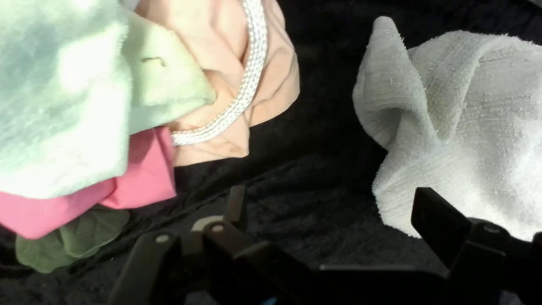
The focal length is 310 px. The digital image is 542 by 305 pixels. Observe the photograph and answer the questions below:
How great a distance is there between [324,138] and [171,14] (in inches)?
6.71

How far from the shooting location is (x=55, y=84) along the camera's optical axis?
6.72 inches

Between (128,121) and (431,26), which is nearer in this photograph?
(128,121)

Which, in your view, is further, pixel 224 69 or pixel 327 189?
pixel 327 189

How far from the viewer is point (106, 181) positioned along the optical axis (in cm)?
25.2

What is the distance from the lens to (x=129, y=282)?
0.087 m

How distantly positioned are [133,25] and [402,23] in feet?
0.735

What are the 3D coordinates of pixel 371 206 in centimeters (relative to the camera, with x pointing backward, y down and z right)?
(-32.2, 5.4, 10.2)

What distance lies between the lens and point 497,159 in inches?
10.46

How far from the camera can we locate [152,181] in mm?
271

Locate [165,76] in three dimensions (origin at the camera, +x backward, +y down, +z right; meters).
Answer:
(-0.221, -0.055, -0.076)

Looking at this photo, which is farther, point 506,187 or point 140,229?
point 140,229

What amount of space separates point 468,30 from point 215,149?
0.255 metres

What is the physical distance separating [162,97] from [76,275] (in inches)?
9.74

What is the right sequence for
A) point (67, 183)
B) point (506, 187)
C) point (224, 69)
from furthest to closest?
point (506, 187)
point (224, 69)
point (67, 183)

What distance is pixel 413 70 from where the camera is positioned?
0.809 ft

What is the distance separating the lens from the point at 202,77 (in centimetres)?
24.1

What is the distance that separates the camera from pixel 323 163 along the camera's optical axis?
1.017 feet

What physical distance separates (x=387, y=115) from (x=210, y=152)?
16.4 centimetres

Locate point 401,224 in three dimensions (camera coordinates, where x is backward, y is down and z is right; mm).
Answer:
(-301, 68, 125)

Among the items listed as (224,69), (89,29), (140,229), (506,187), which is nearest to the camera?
(89,29)

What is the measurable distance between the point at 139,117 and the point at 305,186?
16.9 centimetres

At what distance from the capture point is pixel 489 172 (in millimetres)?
275
